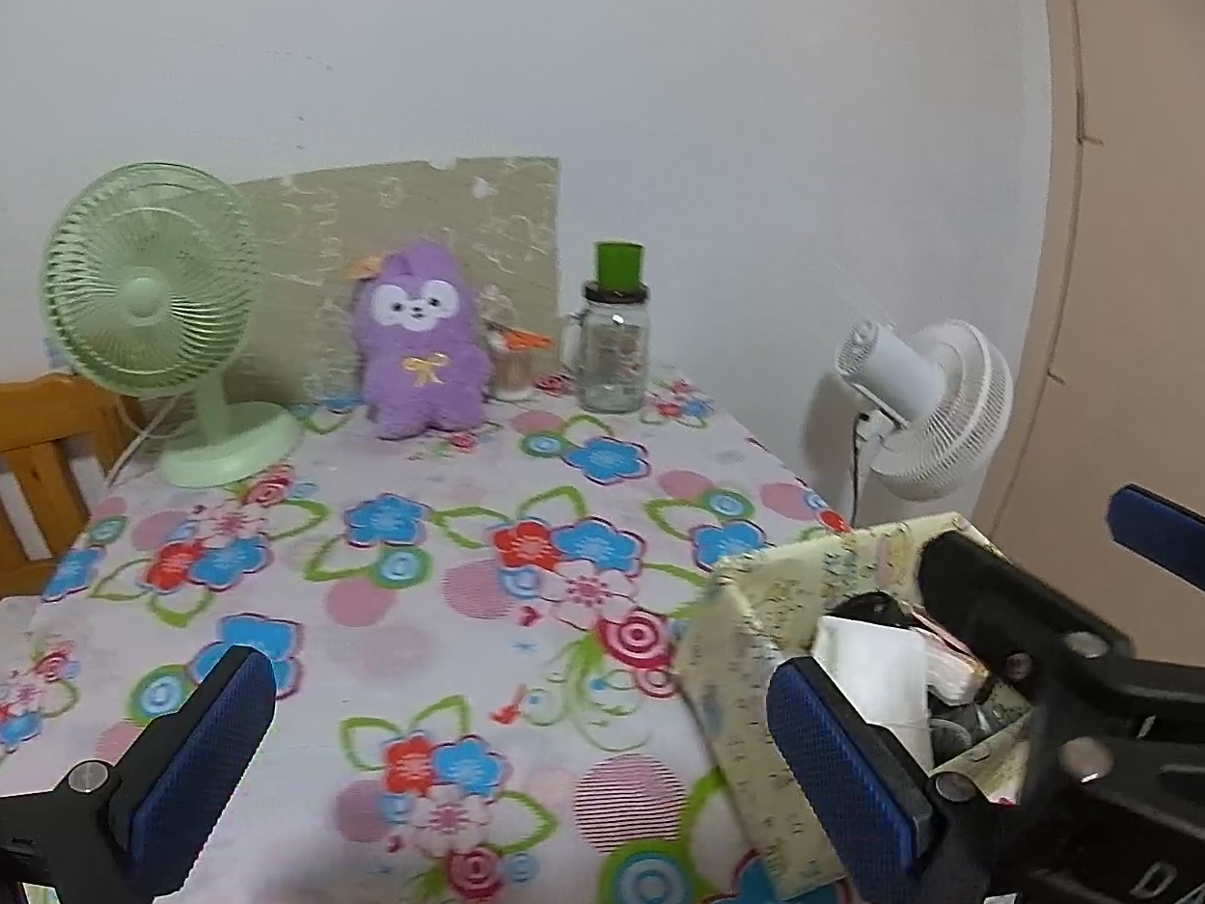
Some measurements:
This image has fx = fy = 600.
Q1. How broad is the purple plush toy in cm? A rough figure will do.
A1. 13 cm

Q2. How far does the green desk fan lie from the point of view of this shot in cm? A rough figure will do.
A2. 39 cm

